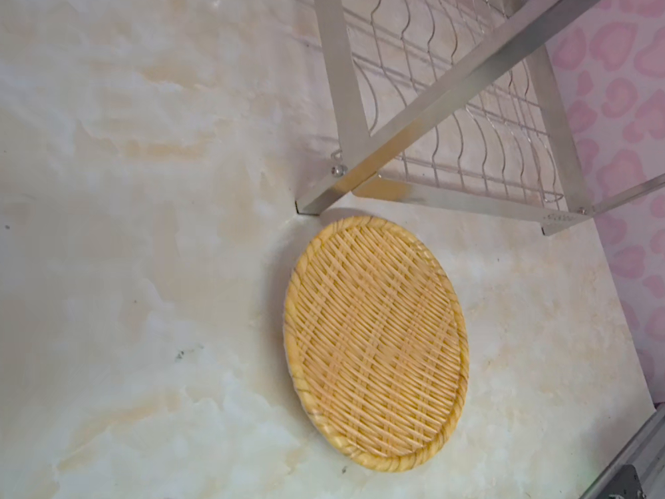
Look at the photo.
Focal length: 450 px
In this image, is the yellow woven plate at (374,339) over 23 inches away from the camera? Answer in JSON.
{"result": false}

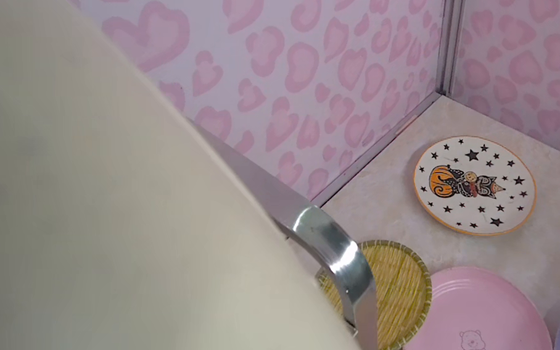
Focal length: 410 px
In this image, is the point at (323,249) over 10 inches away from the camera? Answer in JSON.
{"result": false}

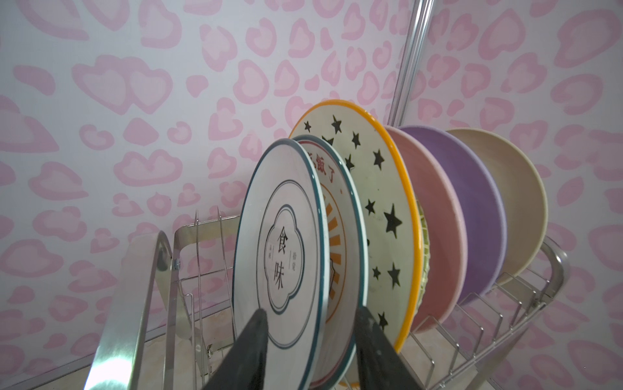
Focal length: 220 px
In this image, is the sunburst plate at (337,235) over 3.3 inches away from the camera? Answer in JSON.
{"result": true}

